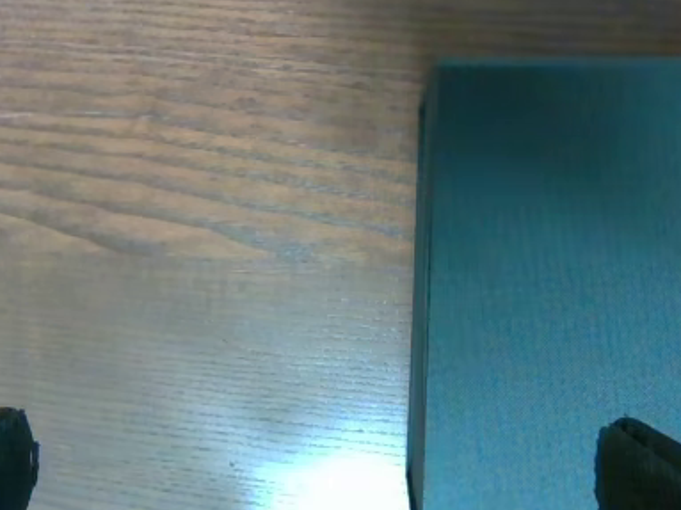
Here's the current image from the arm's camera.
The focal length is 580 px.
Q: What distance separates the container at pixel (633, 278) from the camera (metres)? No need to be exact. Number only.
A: 0.20
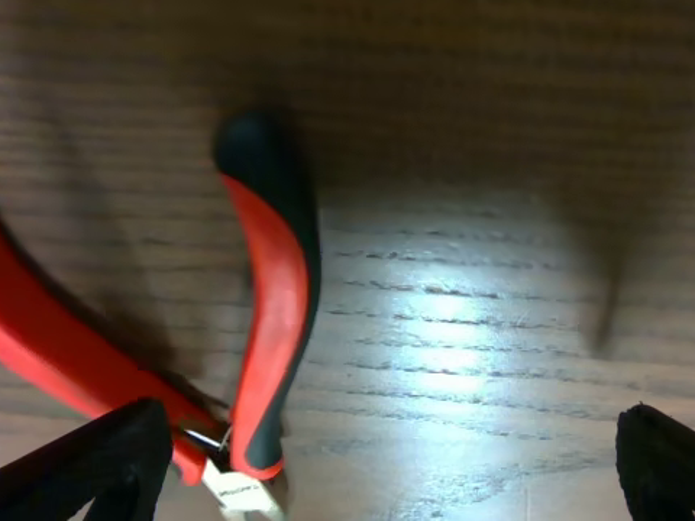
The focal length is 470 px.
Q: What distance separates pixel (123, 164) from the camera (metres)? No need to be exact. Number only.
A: 0.09
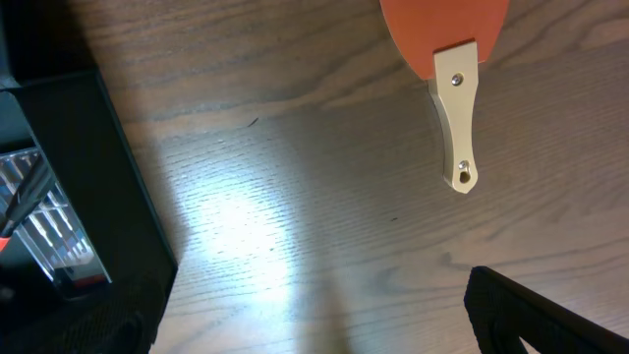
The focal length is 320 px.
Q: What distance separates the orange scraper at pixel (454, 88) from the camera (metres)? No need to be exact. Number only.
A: 0.25
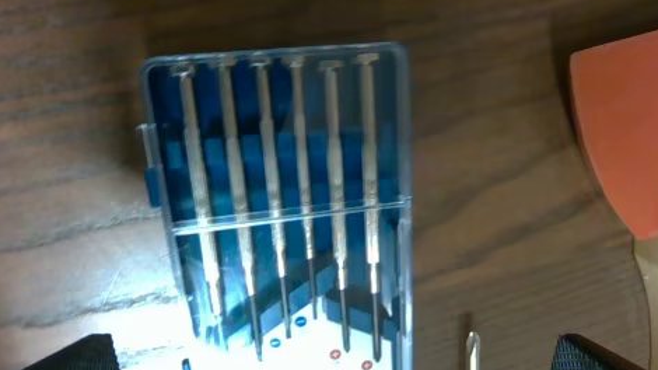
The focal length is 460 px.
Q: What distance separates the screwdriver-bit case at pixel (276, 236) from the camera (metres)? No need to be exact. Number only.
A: 0.14
